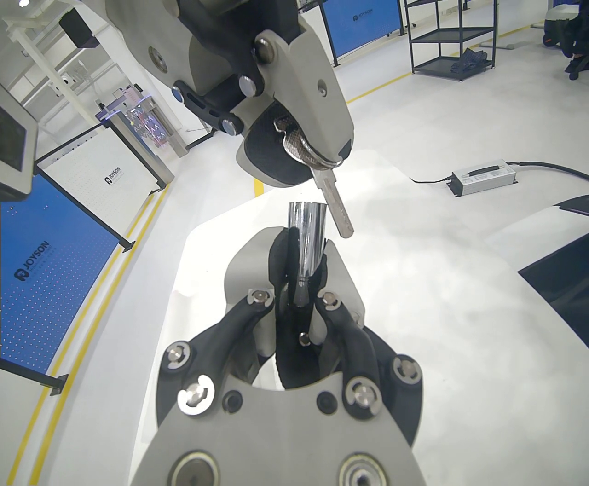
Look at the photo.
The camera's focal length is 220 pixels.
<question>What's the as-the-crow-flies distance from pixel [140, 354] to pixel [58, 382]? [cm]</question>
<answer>About 80.6 cm.</answer>
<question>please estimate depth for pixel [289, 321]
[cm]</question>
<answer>About 11.3 cm.</answer>
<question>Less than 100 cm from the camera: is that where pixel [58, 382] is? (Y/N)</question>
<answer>N.</answer>
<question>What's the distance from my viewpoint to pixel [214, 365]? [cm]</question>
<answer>About 6.7 cm.</answer>
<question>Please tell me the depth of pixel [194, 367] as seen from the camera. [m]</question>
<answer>About 0.067 m.</answer>
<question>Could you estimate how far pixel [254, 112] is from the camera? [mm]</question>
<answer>About 104 mm.</answer>
